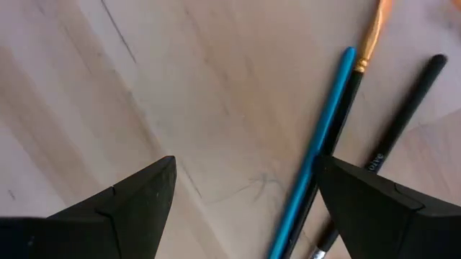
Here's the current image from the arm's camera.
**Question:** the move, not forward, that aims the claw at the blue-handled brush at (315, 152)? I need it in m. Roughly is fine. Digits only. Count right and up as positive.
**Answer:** 0.03, 0.01

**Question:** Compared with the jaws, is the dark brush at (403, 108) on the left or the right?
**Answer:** right

